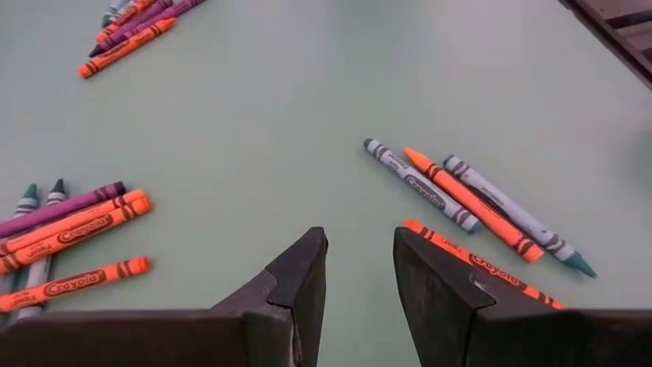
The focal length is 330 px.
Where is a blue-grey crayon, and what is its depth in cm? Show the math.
Location: (392, 162)
Edge pixels: (366, 140), (478, 230)
Size in pixels = √((478 − 366)² + (230 − 140)²) = 144 px
True size ≈ 8.4 cm
Distance = focal length × true size / size in pixels = 330 × 8.4 / 144 = 19.2 cm
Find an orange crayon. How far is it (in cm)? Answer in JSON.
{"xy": [37, 295], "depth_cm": 17.0}
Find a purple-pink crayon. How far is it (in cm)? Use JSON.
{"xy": [57, 210], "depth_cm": 19.4}
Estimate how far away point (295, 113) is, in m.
0.237
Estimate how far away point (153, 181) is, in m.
0.216
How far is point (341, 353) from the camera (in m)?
0.156
